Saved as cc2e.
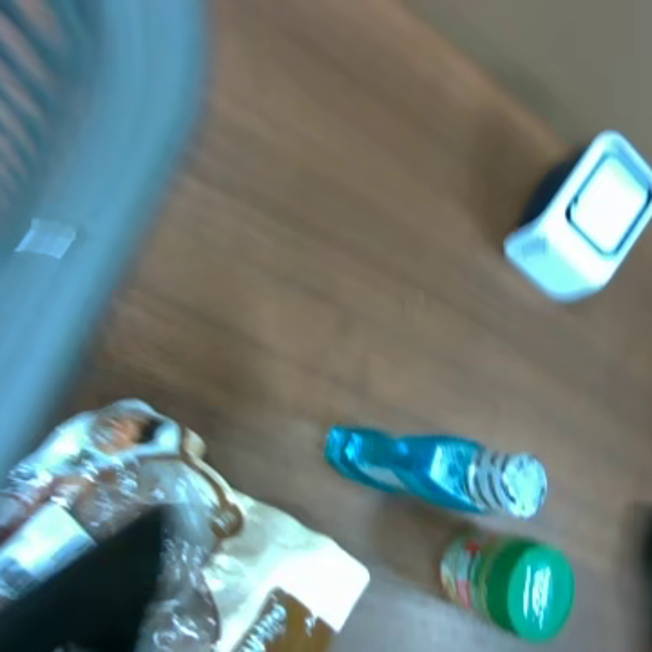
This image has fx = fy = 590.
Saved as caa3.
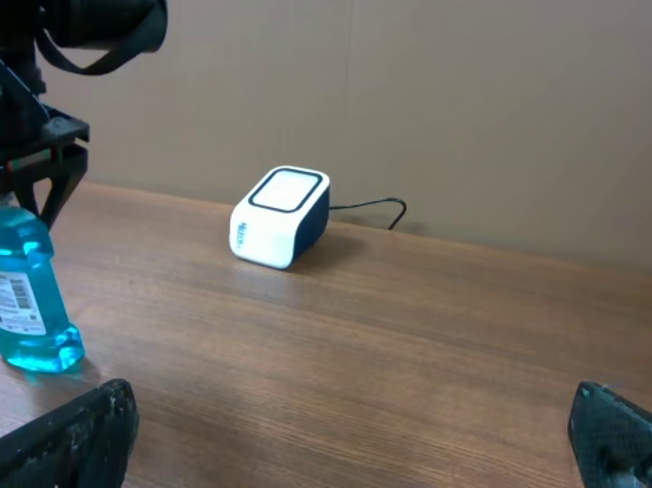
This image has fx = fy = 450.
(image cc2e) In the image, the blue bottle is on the right.
